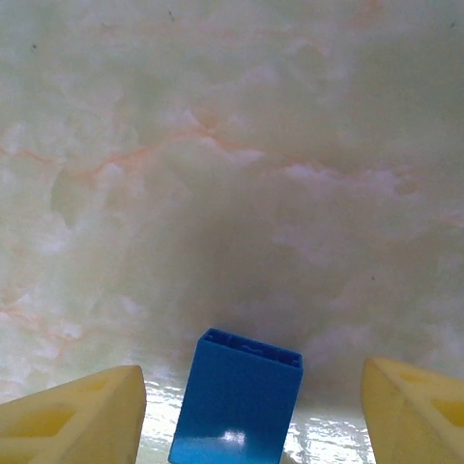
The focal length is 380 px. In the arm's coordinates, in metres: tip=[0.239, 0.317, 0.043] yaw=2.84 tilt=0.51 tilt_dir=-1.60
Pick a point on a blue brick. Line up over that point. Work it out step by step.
Blue brick: pixel (238, 411)
Where the gripper would land: (260, 361)
Error right in the image: about -0.006 m
Error up in the image: about -0.014 m
Image right, in the arm's axes = (cos(yaw), sin(yaw)) = (cos(2.84), sin(2.84)) = (-0.955, 0.297)
Image up, in the arm's axes = (-sin(yaw), cos(yaw)) = (-0.297, -0.955)
Move = error right * image right + error up * image up = -0.006 * (-0.955, 0.297) + (-0.014) * (-0.297, -0.955) = (0.010, 0.012) m
Goal = tip + move = (0.239, 0.317) + (0.010, 0.012) = (0.249, 0.329) m
Distance to move = sqrt(0.010^2 + 0.012^2) = 0.016 m
Already lined up (within 0.02 m)? 0.016 < 0.02, so yes
